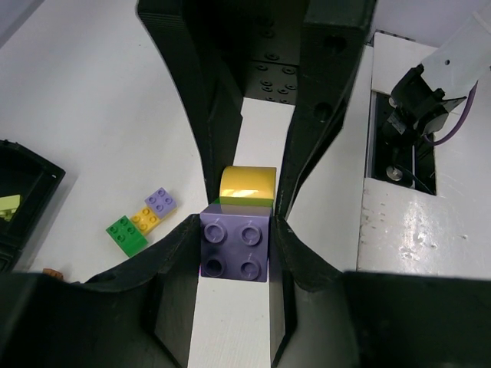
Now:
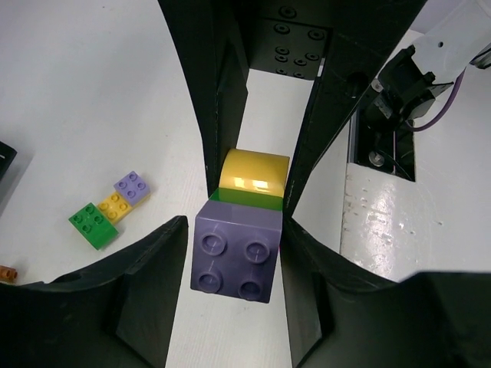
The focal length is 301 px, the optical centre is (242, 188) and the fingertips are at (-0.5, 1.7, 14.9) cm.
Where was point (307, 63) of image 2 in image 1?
[288, 92]
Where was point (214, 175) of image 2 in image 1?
[212, 186]
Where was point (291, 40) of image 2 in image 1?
[271, 75]
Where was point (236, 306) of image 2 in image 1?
[253, 313]
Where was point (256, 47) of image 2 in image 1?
[247, 80]
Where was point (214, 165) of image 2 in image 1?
[211, 178]
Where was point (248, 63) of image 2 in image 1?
[242, 93]
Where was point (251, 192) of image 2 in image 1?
[246, 197]
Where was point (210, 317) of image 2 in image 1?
[229, 322]
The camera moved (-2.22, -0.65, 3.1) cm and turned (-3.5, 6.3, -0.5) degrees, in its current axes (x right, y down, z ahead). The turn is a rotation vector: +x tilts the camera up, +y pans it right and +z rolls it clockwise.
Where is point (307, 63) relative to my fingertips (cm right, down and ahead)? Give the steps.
Same point in image 1: (288, 92)
Lens distortion: small
Without the rotation = (288, 92) rotated by (3.5, -6.3, 0.5) degrees = (256, 73)
Shift in x = 256 - 307 = -51 px
Pixels from centre = 256 - 242 = 14 px
Depth = (focal length · move right - pixels from centre · move ahead) / shift = (301 · (-2.22) - 14 · 3.1) / (-51) = (-668.22 - 43.4) / (-51) = -711.62 / (-51) = 14.0 cm
Right of the camera = (x - centre x) · depth / focal length = (307 - 242) · 14.0 / 301 = 3.0 cm
Down from the camera = (y - centre y) · depth / focal length = (63 - 188) · 14.0 / 301 = -5.8 cm
From the fingertips = (right, down, depth) - fingertips = (3.0, -5.8, 14.0) - (-0.5, 1.7, 14.9) = (3.5, -7.5, -0.9) cm
Between the fingers? no
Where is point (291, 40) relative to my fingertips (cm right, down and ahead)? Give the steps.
Same point in image 1: (271, 75)
Lens distortion: small
Without the rotation = (271, 75) rotated by (3.5, -6.3, 0.5) degrees = (239, 54)
Shift in x = 239 - 291 = -52 px
Pixels from centre = 239 - 242 = -3 px
Depth = (focal length · move right - pixels from centre · move ahead) / shift = (301 · (-2.22) - (-3) · 3.1) / (-52) = (-668.22 - (-9.3)) / (-52) = -658.92 / (-52) = 12.7 cm
Right of the camera = (x - centre x) · depth / focal length = (291 - 242) · 12.7 / 301 = 2.1 cm
Down from the camera = (y - centre y) · depth / focal length = (40 - 188) · 12.7 / 301 = -6.2 cm
From the fingertips = (right, down, depth) - fingertips = (2.1, -6.2, 12.7) - (-0.5, 1.7, 14.9) = (2.6, -7.9, -2.2) cm
Between the fingers? no
